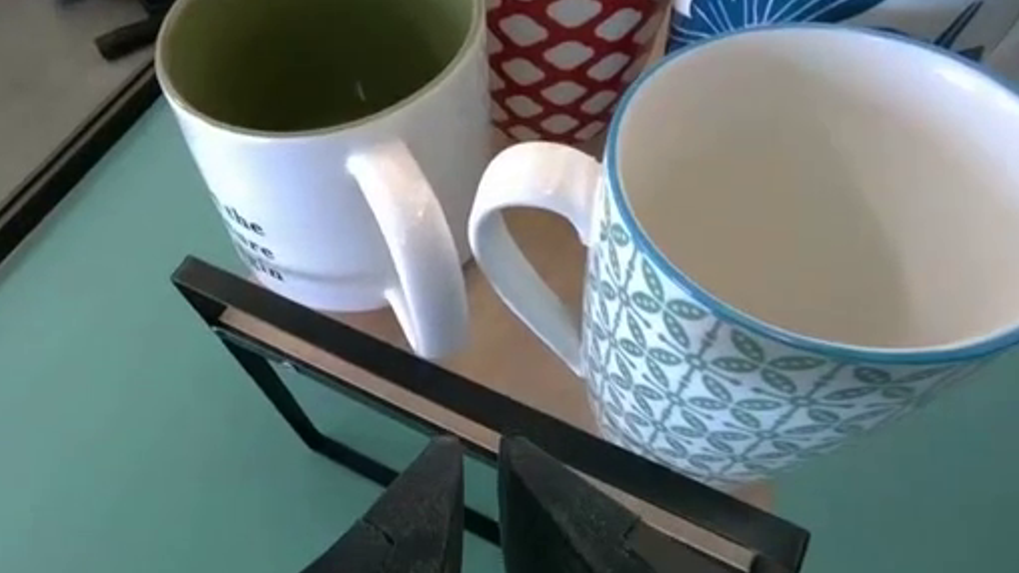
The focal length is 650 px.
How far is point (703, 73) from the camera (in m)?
0.141
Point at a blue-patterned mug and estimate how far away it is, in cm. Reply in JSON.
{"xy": [807, 213], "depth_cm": 15.7}
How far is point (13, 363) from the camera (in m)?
0.422
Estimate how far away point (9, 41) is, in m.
1.978
